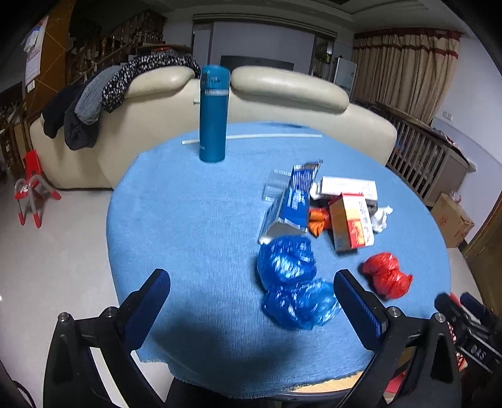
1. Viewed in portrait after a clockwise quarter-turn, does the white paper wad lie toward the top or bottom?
Bottom
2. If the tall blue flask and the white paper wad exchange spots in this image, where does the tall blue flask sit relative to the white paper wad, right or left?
Right
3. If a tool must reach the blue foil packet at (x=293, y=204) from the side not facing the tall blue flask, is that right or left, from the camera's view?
Right
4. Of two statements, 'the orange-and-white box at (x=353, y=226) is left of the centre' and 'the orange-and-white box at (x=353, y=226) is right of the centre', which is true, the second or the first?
The second
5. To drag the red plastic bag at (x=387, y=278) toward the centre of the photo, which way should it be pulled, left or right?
Left
